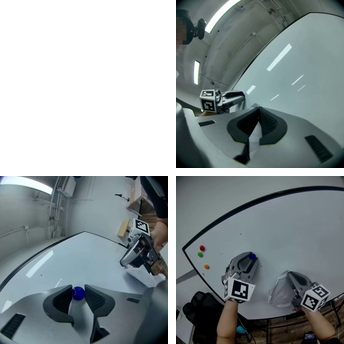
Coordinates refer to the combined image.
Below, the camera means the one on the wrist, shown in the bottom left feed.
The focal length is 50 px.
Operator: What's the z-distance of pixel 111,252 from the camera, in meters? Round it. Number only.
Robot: 0.33
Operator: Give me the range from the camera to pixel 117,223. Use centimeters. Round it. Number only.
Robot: 155
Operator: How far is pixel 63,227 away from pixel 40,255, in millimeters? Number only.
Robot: 2561
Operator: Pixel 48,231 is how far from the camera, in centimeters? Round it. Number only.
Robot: 132
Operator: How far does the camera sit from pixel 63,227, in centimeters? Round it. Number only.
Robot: 200
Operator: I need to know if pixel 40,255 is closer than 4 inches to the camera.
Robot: Nope
